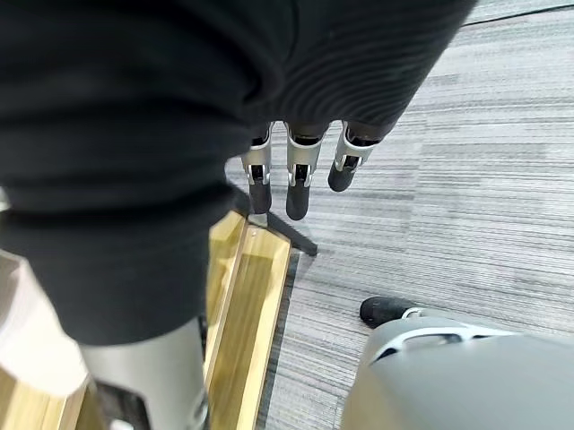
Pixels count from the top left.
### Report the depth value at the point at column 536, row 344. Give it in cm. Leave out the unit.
14.5

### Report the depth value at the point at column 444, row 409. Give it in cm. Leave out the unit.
9.3

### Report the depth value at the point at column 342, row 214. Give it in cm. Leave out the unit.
57.4

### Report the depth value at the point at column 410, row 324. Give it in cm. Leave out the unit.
18.6

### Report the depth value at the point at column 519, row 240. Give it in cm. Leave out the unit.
43.7

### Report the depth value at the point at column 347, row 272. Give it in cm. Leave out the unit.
54.1

